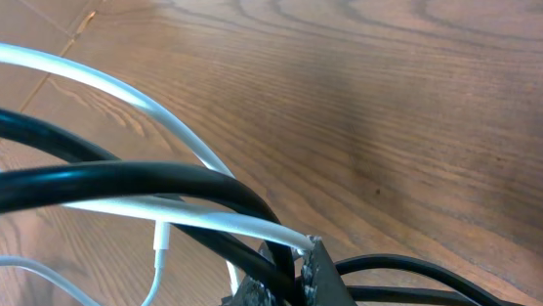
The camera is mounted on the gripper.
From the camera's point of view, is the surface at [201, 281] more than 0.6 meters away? no
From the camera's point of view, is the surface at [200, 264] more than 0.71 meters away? no
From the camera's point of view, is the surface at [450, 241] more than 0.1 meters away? yes
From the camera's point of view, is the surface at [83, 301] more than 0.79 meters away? no
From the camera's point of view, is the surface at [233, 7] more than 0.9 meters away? no
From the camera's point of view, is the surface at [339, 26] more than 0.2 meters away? yes
